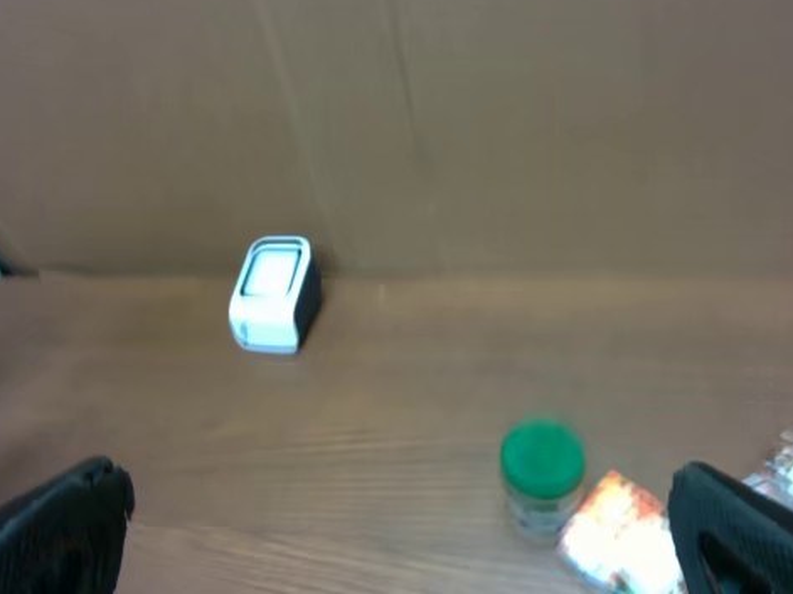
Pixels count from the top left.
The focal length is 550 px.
**Say how far the tool tip is from the green-lidded jar.**
365 millimeters

